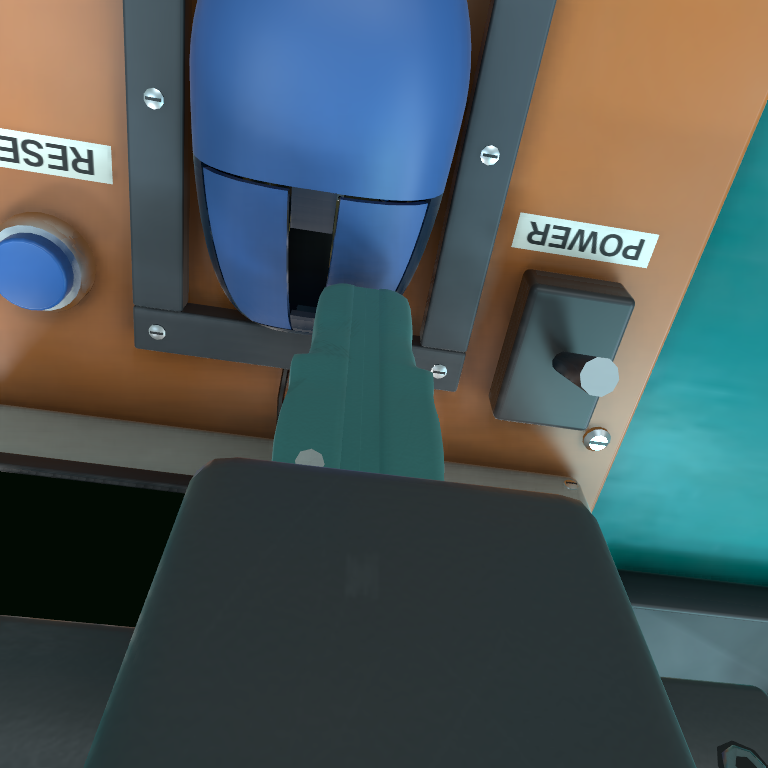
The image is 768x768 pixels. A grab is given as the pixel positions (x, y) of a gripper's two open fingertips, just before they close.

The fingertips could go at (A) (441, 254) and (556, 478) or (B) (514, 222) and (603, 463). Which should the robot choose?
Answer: B

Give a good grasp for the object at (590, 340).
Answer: [[470, 345], [645, 370]]

